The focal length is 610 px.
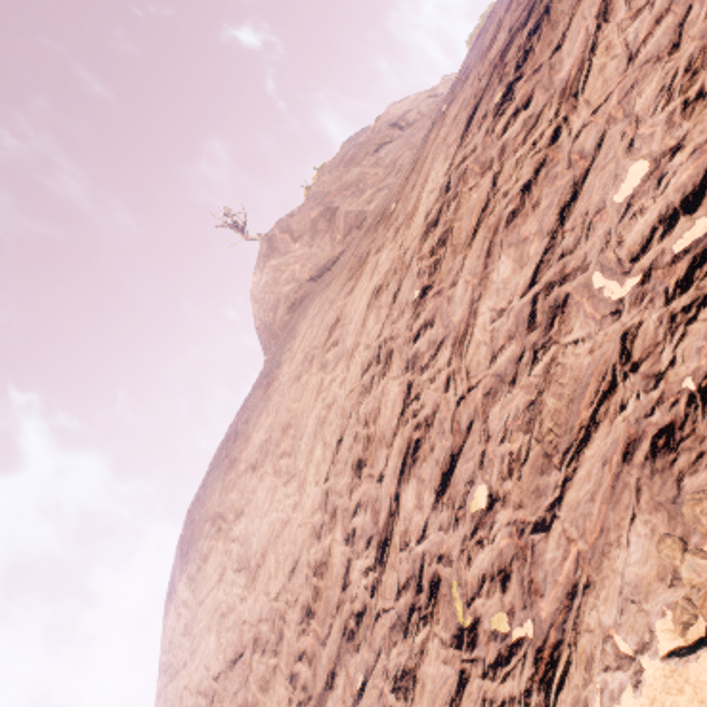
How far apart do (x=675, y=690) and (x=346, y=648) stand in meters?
7.16

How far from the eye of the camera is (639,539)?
10.3ft

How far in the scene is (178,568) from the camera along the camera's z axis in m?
19.8

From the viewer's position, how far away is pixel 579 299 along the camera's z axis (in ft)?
15.1

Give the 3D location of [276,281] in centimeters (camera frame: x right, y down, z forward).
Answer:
(-363, -364, 2986)

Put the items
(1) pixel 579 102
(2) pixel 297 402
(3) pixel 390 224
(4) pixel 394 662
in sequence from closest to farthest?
(1) pixel 579 102 < (4) pixel 394 662 < (3) pixel 390 224 < (2) pixel 297 402

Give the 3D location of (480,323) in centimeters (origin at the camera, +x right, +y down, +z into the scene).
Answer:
(141, -35, 660)

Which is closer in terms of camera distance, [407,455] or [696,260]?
[696,260]

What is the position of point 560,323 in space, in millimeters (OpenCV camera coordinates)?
(1691, -256, 4834)

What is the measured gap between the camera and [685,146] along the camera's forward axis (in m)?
3.69

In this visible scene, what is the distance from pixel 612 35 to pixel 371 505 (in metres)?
6.73

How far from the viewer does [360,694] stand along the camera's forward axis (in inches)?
308

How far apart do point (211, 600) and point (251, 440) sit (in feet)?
13.0

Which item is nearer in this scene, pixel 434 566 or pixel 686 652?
pixel 686 652

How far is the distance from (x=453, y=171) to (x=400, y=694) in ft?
21.3

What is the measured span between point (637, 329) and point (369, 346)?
23.8 ft

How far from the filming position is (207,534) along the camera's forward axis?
18358 mm

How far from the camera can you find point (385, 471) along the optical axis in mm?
8787

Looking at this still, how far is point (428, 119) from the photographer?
29083mm

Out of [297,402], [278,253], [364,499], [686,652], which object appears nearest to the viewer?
[686,652]

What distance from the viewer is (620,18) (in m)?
5.06

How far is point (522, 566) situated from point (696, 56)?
149 inches

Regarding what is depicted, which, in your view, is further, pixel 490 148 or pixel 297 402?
pixel 297 402
